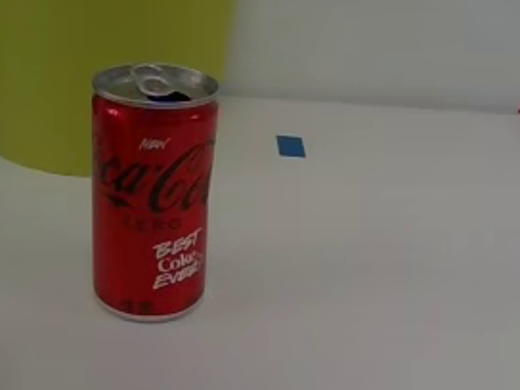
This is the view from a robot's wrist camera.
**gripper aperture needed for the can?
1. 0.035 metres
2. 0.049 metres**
2

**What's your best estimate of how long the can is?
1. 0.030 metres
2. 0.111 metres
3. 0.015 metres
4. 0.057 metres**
2

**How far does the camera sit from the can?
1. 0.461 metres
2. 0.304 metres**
2

